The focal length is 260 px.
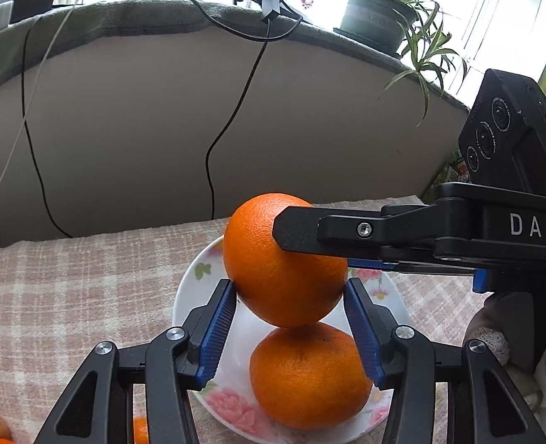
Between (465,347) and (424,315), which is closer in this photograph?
(465,347)

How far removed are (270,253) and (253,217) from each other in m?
0.020

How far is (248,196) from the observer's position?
42.0 cm

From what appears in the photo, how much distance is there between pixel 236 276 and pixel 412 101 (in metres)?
0.489

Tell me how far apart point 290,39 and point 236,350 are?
0.330 meters

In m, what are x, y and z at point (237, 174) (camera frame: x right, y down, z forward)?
(-0.053, -0.072, 0.378)

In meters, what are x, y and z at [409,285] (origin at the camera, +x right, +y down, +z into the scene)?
(0.153, 0.072, 0.251)

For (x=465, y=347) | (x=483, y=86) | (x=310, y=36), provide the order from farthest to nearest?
1. (x=310, y=36)
2. (x=483, y=86)
3. (x=465, y=347)

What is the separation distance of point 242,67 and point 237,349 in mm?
289

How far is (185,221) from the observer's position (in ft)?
1.297

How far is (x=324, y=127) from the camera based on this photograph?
1.251 ft

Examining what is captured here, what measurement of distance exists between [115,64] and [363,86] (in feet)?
1.156

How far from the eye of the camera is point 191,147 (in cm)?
31.1

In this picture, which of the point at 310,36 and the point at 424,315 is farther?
the point at 310,36

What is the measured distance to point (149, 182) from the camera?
31.6 cm

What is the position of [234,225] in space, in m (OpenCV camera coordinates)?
(-0.018, 0.001, 0.120)

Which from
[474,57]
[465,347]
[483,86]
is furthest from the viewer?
[474,57]

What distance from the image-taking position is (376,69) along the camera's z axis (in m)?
0.331

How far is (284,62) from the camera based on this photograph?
10.92 inches

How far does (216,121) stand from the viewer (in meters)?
0.300

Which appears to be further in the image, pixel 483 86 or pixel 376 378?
pixel 483 86

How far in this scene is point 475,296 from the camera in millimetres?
261

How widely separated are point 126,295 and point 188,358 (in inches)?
5.22
